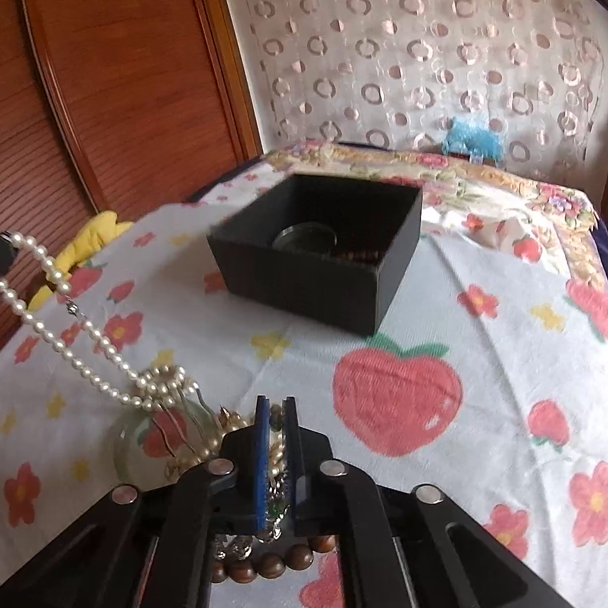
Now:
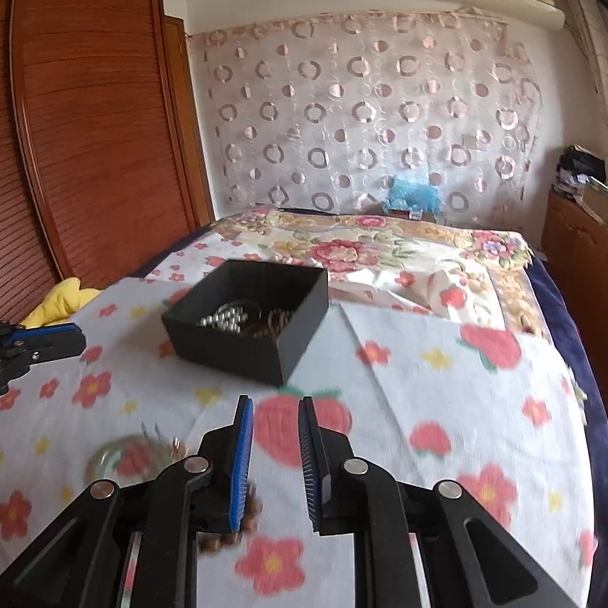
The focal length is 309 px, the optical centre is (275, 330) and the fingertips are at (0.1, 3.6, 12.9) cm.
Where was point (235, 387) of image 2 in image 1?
[307, 334]
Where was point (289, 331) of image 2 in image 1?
[390, 256]
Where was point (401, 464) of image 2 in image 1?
[519, 454]
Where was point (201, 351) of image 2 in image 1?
[261, 284]
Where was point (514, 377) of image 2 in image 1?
out of view
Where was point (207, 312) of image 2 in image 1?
[268, 235]
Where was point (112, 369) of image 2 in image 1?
[144, 309]
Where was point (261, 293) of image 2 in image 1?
[335, 215]
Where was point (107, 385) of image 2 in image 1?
[137, 329]
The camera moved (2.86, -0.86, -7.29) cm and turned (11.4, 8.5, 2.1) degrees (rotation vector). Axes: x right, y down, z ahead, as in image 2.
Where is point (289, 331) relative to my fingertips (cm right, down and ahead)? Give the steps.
Match in image 1: (390, 256)
Lens distortion: too large to triangulate
Depth by eye ≈ 25.4 cm
Right of the camera = (x - centre x) · depth / focal length = (289 - 275) · 25.4 / 309 = 1.2 cm
Down from the camera = (y - centre y) · depth / focal length = (331 - 330) · 25.4 / 309 = 0.1 cm
Offset = (right, down, depth) - fingertips = (1.2, 0.1, 25.4) - (0.1, 3.6, 12.9) = (1.1, -3.5, 12.5) cm
Between the fingers? no
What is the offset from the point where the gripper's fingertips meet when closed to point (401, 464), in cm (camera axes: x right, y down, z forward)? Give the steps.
Match in image 1: (519, 454)
Lens distortion: too large to triangulate
Depth by eye ≈ 19.7 cm
Right of the camera ≈ 9.2 cm
Down from the camera ≈ 9.8 cm
Offset = (right, down, depth) - fingertips = (9.2, 9.8, 19.7) - (0.1, 3.6, 12.9) = (9.1, 6.2, 6.8) cm
Between the fingers? no
